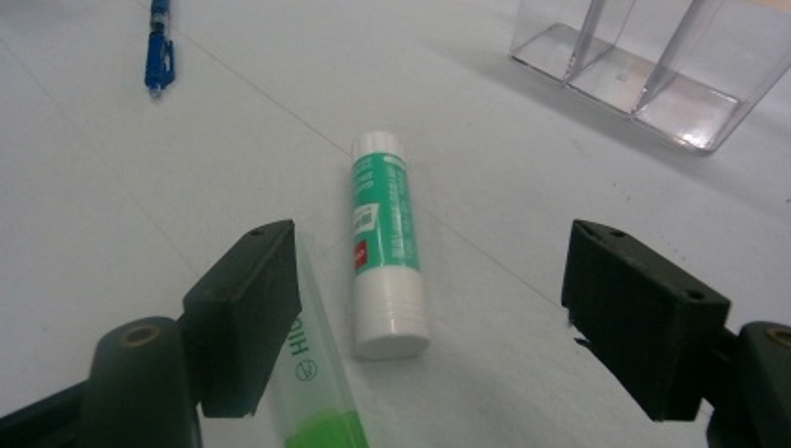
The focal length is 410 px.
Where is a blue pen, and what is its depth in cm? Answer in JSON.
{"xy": [161, 70], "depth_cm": 24.8}
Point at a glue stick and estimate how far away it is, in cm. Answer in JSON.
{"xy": [390, 325], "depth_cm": 13.2}
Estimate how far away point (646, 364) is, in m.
0.073
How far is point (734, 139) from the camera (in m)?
0.211
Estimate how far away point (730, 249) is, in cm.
17.2
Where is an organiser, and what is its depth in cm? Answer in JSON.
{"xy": [679, 60], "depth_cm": 18.5}
